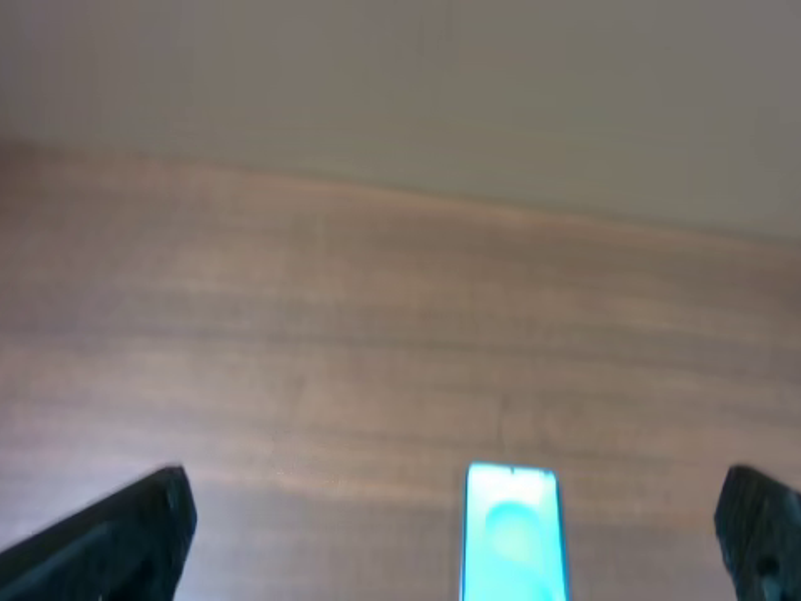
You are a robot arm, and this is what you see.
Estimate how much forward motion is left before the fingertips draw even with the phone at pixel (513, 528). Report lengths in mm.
Around 195 millimetres

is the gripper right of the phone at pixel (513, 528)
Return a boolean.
False

